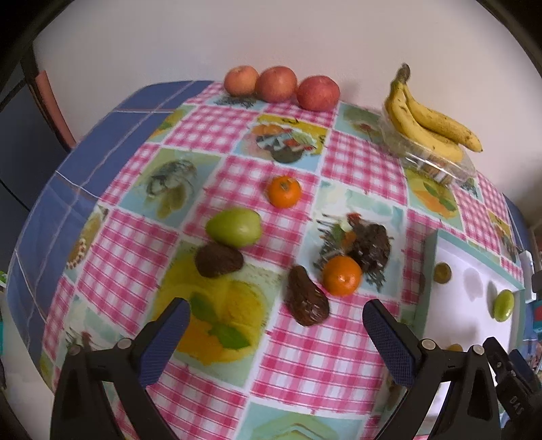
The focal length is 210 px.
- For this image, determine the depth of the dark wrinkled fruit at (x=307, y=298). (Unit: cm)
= 15.8
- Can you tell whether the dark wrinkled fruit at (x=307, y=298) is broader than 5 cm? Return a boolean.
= false
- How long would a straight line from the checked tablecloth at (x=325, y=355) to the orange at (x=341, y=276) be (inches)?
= 2.9
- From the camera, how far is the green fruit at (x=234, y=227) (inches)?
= 7.0
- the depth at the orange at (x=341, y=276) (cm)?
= 16.6
